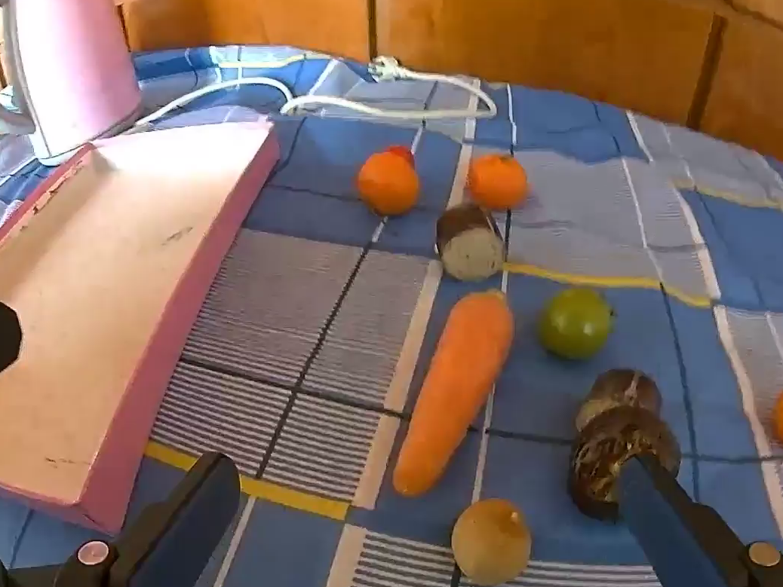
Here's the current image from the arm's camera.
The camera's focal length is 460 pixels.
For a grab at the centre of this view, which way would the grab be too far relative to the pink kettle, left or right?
right
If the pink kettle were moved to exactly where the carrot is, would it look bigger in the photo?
yes
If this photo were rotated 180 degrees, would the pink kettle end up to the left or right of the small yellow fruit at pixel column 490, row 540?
right
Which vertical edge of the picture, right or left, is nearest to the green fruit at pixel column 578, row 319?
right
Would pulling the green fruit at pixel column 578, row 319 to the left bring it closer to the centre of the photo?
yes
